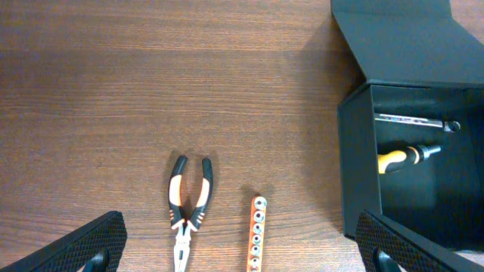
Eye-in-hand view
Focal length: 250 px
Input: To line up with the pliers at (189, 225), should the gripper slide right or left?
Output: Left.
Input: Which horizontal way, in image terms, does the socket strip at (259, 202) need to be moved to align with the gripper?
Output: Left.
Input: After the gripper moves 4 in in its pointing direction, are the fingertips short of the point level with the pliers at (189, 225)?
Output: Yes.
